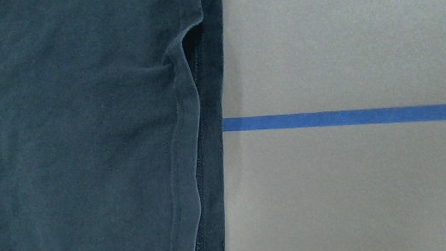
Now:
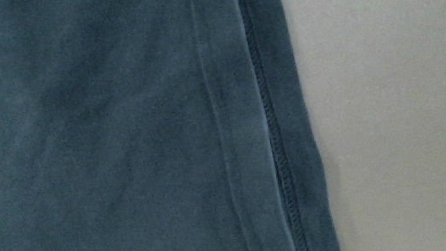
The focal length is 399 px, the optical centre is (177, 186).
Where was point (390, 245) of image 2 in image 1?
out of view
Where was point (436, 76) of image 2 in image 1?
out of view
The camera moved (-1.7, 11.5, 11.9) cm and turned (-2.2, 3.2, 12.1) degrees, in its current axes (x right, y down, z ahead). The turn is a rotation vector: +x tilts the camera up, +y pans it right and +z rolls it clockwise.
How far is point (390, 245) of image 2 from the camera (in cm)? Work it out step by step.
Same point in image 1: out of view, so can't triangulate
Depth by eye ≈ 18.4 cm
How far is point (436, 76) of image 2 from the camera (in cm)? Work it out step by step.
Same point in image 1: out of view, so can't triangulate
Depth by eye ≈ 17.1 cm
